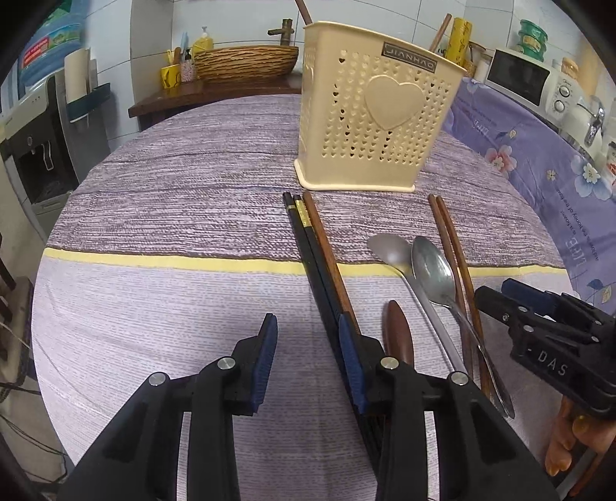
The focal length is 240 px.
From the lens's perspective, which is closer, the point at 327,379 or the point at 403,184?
the point at 327,379

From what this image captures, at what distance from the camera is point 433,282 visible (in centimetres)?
15.2

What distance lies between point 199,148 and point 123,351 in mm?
255

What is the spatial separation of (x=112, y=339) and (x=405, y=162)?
29.1cm

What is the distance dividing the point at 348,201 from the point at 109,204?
0.842 ft

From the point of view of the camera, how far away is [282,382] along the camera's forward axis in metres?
0.112

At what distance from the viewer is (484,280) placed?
0.174 meters

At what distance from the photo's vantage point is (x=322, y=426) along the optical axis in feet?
0.323

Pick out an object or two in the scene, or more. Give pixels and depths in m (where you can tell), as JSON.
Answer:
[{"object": "brown wooden handle", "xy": [399, 335], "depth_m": 0.125}, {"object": "microwave", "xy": [528, 77]}, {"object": "cream perforated utensil holder", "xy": [375, 112], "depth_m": 0.162}, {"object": "water dispenser", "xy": [35, 127]}, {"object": "purple striped cloth", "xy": [173, 216], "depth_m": 0.180}, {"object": "wicker basket", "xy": [246, 62], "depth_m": 0.520}]

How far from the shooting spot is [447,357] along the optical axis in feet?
0.415

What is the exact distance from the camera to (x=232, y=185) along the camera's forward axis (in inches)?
8.42

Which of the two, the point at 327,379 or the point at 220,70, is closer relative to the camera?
the point at 327,379

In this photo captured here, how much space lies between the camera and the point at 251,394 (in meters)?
0.064

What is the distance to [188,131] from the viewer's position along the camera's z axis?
29.9 cm

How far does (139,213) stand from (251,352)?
185mm

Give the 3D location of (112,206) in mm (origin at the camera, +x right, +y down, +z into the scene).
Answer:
(-206, -55, 181)

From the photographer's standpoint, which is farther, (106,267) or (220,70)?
(220,70)

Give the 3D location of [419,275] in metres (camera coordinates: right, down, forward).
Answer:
(0.081, 0.012, 0.158)
